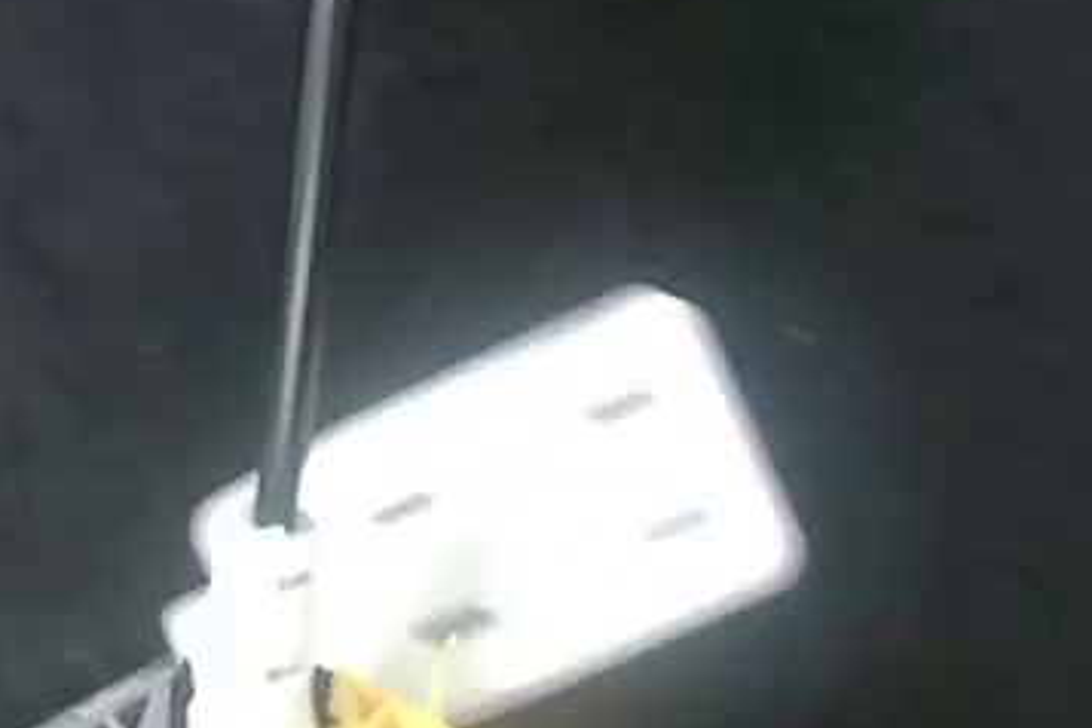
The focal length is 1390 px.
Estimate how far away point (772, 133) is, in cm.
15.1
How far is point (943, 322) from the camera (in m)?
0.150
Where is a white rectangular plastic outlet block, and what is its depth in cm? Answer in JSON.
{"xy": [555, 509], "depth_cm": 14.7}
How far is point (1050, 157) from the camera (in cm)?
15.0
